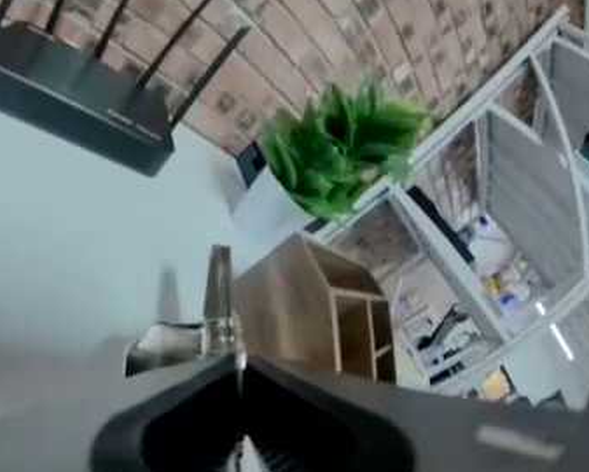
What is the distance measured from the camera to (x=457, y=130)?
29.71 inches

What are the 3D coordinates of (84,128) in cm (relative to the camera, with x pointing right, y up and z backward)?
(-19.9, 10.8, -19.2)

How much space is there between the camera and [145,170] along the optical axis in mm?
264

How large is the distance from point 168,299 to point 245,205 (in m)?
0.198

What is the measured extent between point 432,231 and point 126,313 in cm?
74.9

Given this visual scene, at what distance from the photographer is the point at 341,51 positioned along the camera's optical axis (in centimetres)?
50.1

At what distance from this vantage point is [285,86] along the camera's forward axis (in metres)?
0.513

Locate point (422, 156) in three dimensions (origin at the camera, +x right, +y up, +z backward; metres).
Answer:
(0.398, 0.237, -0.790)

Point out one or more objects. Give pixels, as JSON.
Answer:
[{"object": "wooden container", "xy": [334, 306]}]

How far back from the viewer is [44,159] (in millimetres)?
159

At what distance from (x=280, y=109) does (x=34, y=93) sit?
1.562ft

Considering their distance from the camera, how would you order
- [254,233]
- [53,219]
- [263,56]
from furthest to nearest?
[263,56], [254,233], [53,219]

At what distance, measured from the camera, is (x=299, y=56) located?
0.476 m

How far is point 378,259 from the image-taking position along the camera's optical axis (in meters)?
1.368

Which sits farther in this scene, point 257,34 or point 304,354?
point 257,34

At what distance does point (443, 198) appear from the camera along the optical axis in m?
1.179

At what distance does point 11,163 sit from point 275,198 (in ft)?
0.958

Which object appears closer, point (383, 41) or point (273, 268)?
point (273, 268)
